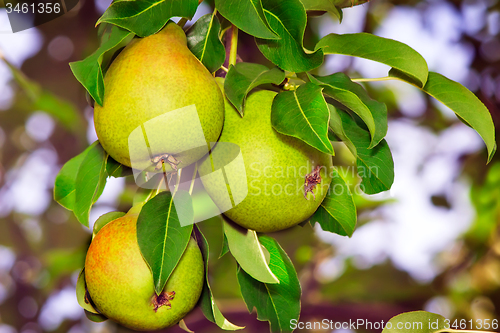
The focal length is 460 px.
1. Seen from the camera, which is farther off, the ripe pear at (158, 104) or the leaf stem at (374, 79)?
leaf stem
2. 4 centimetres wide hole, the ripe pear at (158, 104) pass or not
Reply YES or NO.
NO
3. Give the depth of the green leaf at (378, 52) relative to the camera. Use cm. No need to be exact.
25
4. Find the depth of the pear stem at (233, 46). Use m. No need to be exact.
0.28
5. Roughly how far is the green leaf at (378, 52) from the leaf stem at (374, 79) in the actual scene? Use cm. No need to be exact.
4
